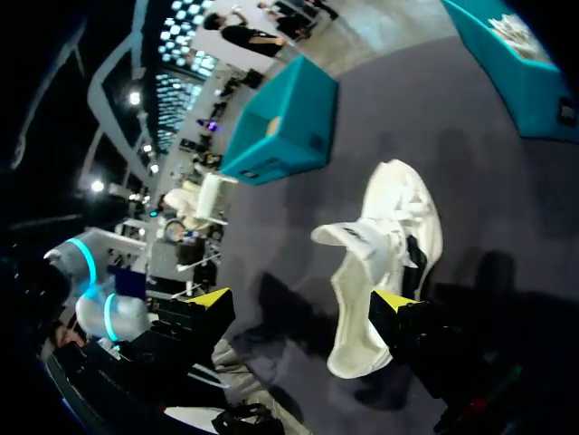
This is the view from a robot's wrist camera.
1. Guess how far point (184, 80) is from the lens. Tell me briefly.
About 428 cm.
2. Guess how far point (281, 94) is from the lens. Tell me briefly.
About 54 cm.
3. Guess how far point (161, 202) is from the lens. Tell me briefly.
About 223 cm.
4. Guess how far point (323, 250) is from the lens. Tell me briefly.
About 37 cm.
5. Guess how far point (283, 112) is from the lens. Tell me briefly.
About 33 cm.
6. Guess how far point (231, 91) is from the lens. Tell me briefly.
About 531 cm.
7. Say how far point (323, 250) is from point (231, 91). Tell me briefly.
Estimated: 731 cm.
8. Depth of point (344, 227) from the viewer? Answer in a sentence.
That's 15 cm.
